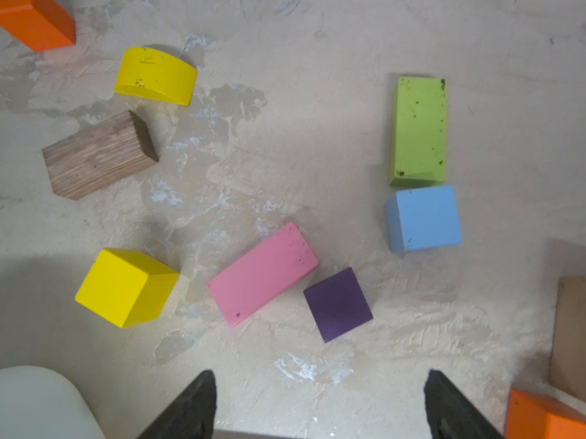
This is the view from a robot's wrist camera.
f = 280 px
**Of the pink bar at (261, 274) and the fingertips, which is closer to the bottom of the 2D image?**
the fingertips

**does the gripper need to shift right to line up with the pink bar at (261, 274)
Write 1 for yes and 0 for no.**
0

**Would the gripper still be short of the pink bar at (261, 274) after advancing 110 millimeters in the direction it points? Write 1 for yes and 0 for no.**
0

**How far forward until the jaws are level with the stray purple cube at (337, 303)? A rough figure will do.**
roughly 0.06 meters

